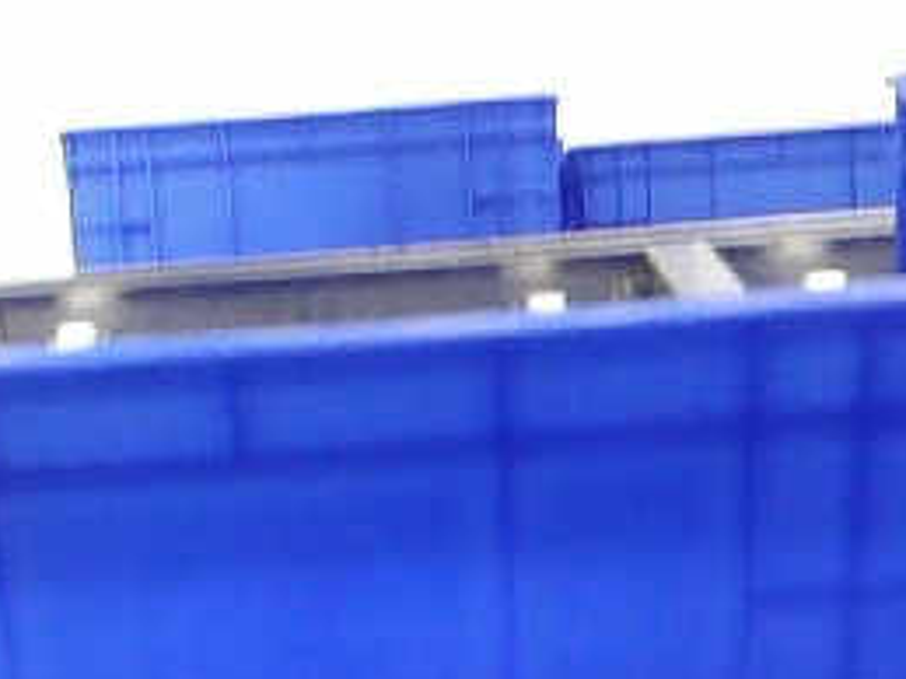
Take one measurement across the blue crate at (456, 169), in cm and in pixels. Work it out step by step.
Physical span ≈ 42.7 cm
Opposite edges: (71, 201), (556, 165)
Span in pixels = sqrt((556 - 71)^2 + (201 - 165)^2) = 486 px
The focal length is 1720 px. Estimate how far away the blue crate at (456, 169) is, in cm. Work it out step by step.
Depth = focal length * physical span / span in pixels = 1720 * 42.7 / 486 = 151.1 cm
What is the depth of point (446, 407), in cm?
45.0
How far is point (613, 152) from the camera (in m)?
1.854
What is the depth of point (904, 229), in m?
0.722
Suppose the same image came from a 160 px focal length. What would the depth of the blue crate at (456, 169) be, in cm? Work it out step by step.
Depth = focal length * physical span / span in pixels = 160 * 42.7 / 486 = 14.1 cm
